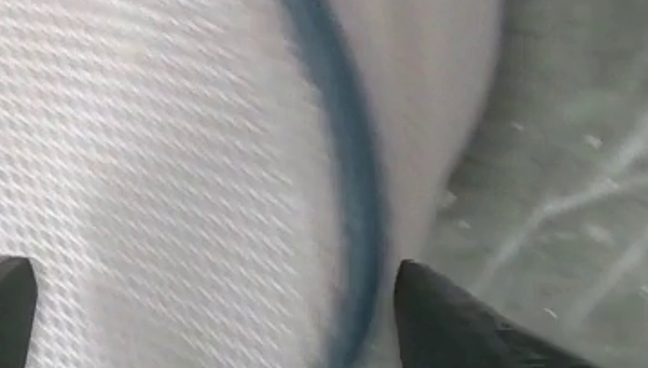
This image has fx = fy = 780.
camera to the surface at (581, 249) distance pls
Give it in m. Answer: 0.258
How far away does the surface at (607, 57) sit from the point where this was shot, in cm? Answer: 24.6
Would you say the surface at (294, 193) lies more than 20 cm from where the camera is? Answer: nope
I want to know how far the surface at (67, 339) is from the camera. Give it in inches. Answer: 6.2
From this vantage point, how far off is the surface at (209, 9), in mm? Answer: 126
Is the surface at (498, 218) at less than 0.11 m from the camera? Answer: nope
